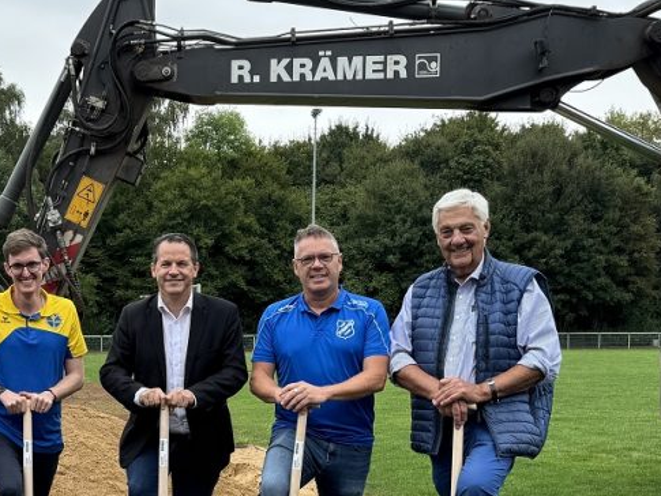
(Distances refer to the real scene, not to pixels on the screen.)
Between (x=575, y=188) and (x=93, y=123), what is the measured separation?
50.4m

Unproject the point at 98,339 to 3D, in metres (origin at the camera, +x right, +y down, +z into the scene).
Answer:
(-9.22, 3.65, 45.64)

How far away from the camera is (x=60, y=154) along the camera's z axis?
29.4ft

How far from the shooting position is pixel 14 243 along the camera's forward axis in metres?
4.93

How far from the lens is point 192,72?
907 centimetres

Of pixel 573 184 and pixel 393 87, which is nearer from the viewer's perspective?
pixel 393 87

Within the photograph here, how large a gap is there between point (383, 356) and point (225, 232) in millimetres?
51966

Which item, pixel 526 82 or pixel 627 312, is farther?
pixel 627 312

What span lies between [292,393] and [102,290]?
4657cm

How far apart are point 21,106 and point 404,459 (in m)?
45.8

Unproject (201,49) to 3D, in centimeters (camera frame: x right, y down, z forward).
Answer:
(-101, -154, 909)

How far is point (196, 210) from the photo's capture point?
5579 centimetres

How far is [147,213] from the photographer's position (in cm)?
5491

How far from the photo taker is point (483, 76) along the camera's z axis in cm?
929

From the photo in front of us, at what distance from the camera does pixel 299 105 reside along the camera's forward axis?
30.0 ft

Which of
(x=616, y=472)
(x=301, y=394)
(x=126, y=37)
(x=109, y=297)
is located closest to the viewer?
(x=301, y=394)

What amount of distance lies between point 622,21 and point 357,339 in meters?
5.54

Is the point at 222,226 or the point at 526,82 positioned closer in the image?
the point at 526,82

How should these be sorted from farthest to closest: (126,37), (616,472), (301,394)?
(616,472) > (126,37) > (301,394)

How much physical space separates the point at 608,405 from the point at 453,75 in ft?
44.6

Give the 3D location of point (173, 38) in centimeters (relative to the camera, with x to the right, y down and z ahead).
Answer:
(-122, -163, 909)

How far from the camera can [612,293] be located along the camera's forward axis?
187 ft

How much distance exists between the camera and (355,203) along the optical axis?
195 ft
